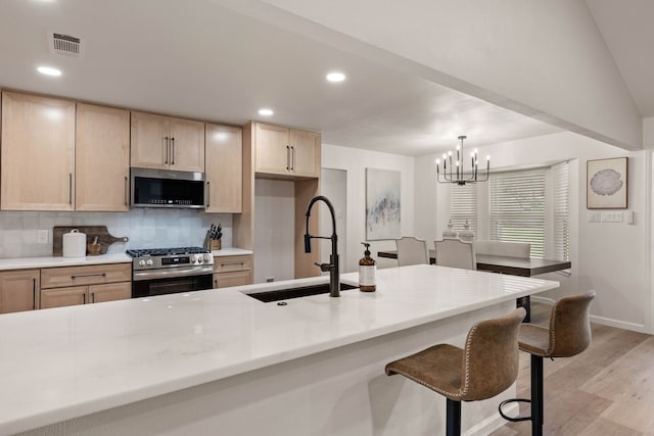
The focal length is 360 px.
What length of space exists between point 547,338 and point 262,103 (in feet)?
9.23

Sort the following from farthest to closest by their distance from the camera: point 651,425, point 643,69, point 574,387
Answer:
point 643,69 > point 574,387 > point 651,425

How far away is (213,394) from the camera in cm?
116

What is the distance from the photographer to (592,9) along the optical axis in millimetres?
2838

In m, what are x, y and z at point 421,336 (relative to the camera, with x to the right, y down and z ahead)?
(0.47, 0.59, 1.80)

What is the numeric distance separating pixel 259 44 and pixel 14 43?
4.80 feet

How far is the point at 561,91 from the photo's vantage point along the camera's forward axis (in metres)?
2.53

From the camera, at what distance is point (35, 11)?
187 centimetres

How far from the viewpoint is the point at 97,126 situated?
10.8 feet

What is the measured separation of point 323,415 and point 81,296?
2547mm

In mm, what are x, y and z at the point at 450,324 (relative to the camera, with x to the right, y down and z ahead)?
(659, 568, 1949)

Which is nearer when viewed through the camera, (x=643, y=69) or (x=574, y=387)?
(x=574, y=387)

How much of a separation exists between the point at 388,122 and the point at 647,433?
3.20 metres

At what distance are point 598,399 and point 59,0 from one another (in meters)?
3.99

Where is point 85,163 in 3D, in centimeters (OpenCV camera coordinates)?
(-216, -48, 326)

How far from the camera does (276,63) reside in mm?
2527

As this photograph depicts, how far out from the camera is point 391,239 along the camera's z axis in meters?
5.92

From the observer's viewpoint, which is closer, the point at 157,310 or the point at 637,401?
the point at 157,310

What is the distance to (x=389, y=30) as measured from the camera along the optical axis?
1.57 metres

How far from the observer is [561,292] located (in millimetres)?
4633

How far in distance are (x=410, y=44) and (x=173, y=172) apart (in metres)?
2.78

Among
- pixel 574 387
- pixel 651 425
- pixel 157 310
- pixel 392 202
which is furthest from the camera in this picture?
pixel 392 202
